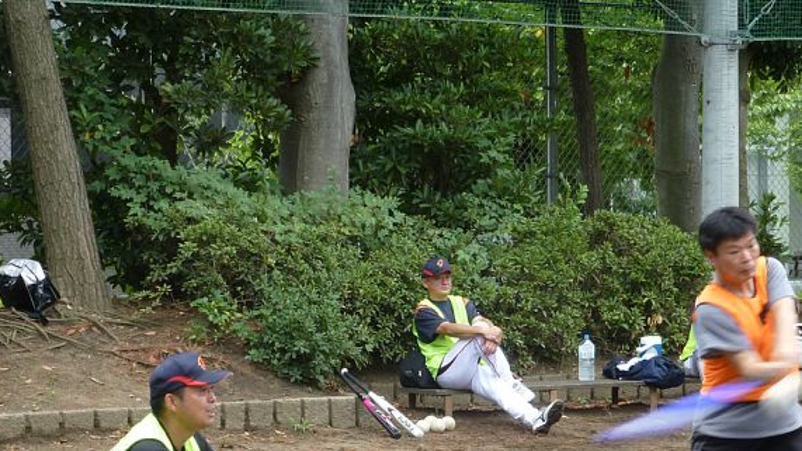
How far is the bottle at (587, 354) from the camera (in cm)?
1730.0
